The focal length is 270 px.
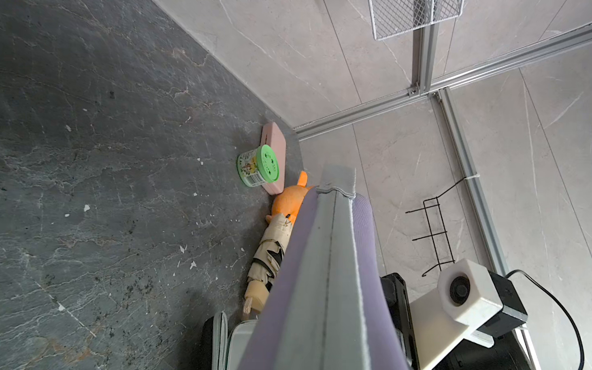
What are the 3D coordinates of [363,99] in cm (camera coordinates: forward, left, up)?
(82.8, -21.3, 24.8)

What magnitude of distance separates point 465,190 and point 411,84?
33.2 cm

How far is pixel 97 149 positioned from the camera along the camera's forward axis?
0.29m

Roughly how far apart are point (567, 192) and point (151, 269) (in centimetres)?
91.4

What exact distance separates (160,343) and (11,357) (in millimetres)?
115

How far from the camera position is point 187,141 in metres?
0.41

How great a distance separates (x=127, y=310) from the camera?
27.6 cm

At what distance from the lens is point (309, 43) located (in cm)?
57.4

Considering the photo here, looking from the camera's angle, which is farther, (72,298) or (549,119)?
(549,119)

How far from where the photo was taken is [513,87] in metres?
0.71

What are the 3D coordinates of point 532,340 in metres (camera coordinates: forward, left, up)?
(0.609, -0.595, -0.366)

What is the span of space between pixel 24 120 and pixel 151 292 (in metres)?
0.17

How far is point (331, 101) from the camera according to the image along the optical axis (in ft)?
2.64

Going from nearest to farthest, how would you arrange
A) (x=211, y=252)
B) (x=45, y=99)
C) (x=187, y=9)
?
(x=45, y=99), (x=211, y=252), (x=187, y=9)

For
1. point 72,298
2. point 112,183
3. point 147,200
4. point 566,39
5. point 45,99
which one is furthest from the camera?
point 566,39

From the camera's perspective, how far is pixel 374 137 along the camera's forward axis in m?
0.86

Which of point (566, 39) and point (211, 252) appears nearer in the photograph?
point (211, 252)

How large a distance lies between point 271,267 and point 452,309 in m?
0.32

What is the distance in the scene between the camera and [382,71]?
704mm

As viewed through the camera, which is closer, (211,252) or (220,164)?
(211,252)

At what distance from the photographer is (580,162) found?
0.62 m

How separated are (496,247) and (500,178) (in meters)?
0.18

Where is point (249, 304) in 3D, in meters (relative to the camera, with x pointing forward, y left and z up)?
(0.413, 0.066, -0.166)
